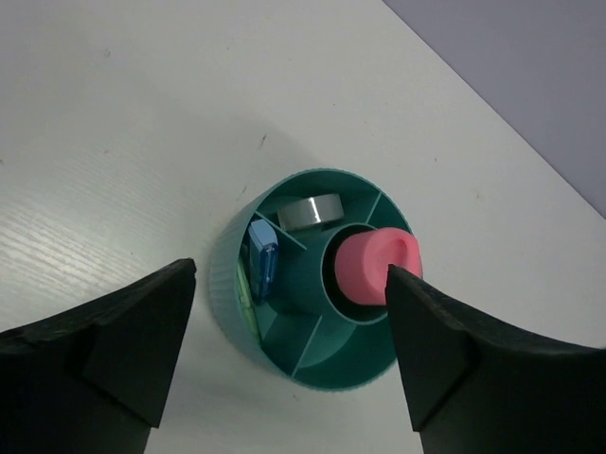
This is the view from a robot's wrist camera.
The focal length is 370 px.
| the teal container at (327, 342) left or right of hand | right |
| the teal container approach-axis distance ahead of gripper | 4.2 cm |
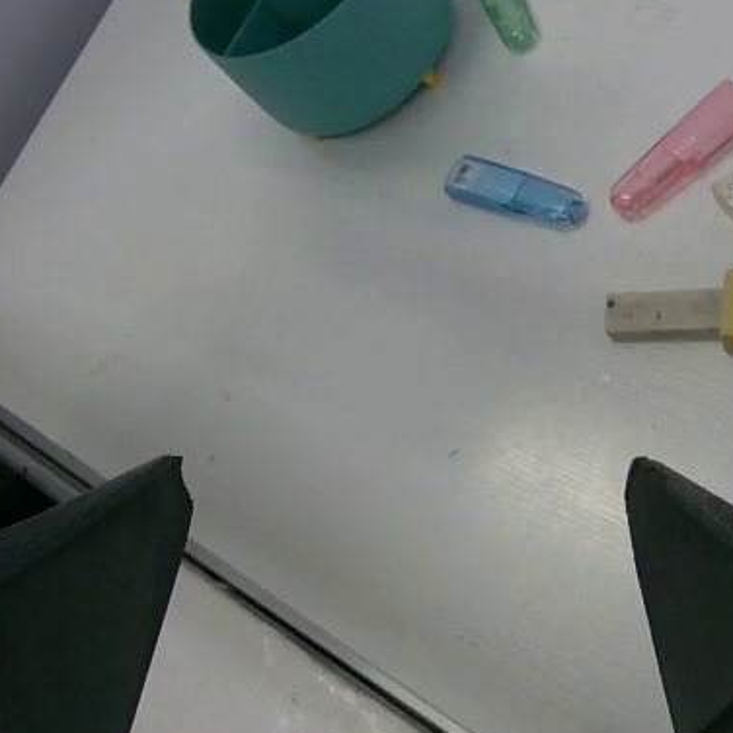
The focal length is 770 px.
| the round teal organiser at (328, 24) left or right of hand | left |
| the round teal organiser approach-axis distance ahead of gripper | 31.9 cm |
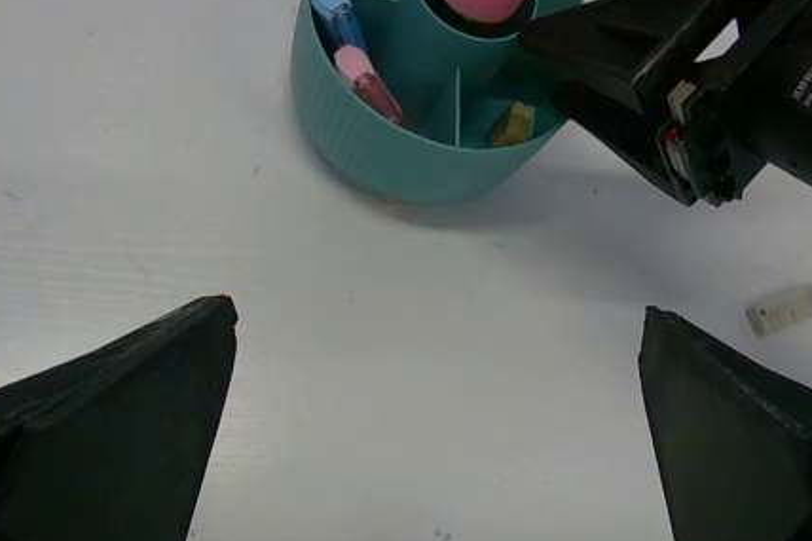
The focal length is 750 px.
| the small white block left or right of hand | right |
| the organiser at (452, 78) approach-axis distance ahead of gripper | 19.9 cm |
